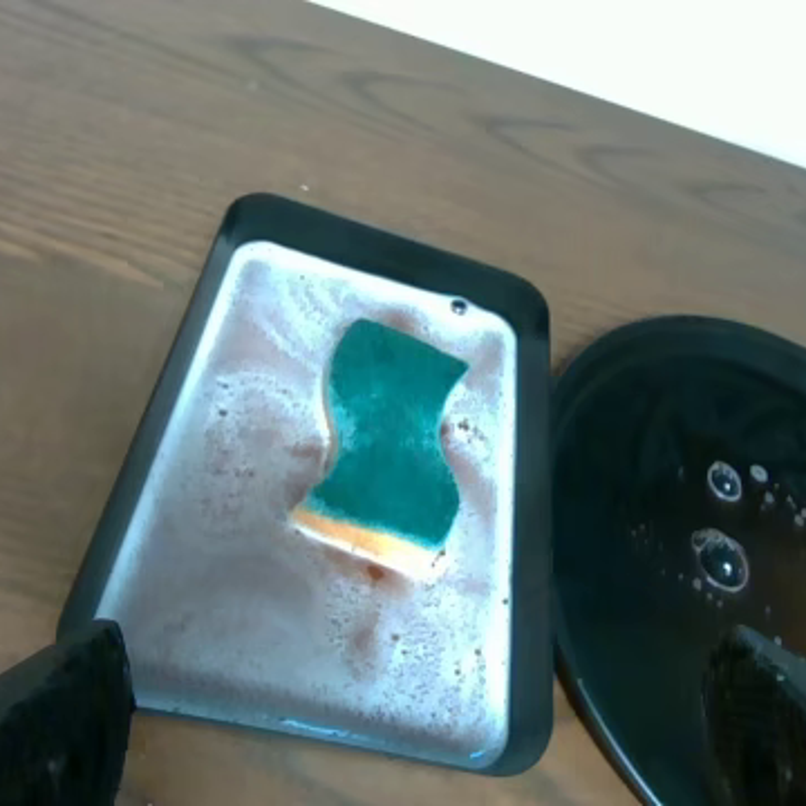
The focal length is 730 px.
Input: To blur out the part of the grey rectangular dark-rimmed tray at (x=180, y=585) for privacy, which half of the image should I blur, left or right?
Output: left
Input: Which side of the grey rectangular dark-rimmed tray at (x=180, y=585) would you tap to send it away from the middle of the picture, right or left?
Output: right
